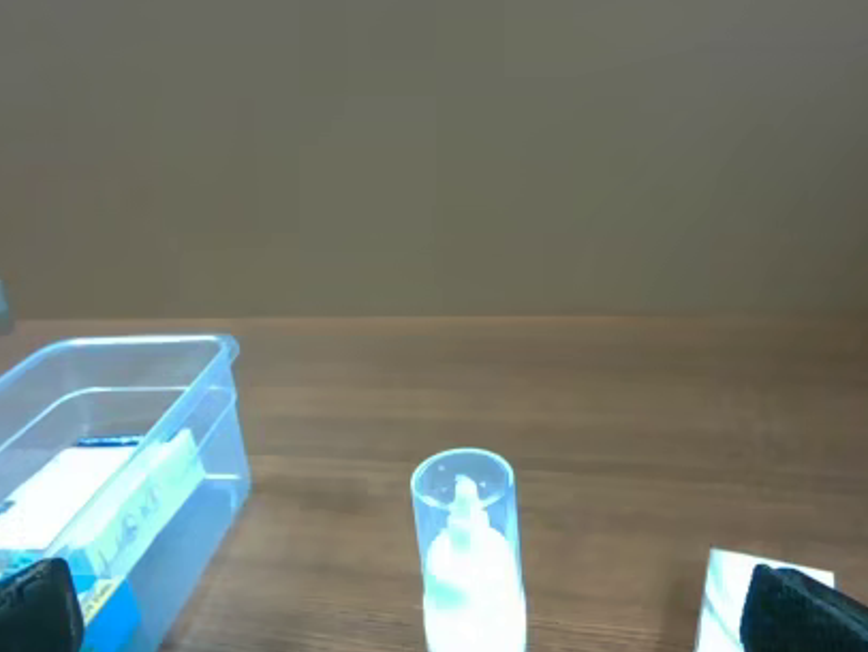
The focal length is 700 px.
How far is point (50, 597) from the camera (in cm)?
8.6
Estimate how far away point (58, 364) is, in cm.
40.9
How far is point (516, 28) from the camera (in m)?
0.508
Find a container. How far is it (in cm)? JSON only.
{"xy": [129, 396], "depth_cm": 42.2}
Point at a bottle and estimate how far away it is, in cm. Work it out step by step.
Location: (462, 479)
Edges: (423, 594), (523, 585)
Span in the image = √((523 - 423)² + (594 - 585)²) = 100 px
Physical span ≈ 2.9 cm
Distance from the camera = focal length × physical span / span in the image = 700 × 2.9 / 100 = 20.3 cm
